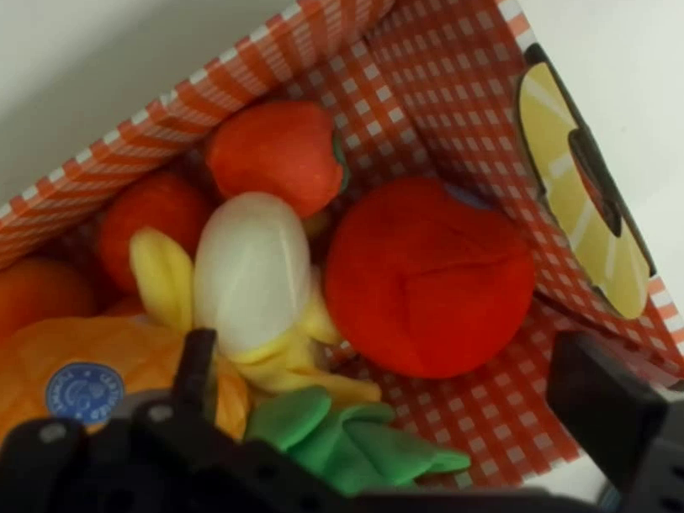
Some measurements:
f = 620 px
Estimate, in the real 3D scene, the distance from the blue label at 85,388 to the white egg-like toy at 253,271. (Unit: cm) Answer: 7.1 centimetres
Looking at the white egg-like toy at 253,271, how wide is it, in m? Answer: 0.043 metres
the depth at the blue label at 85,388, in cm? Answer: 18.6 centimetres
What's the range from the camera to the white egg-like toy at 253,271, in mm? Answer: 221 millimetres
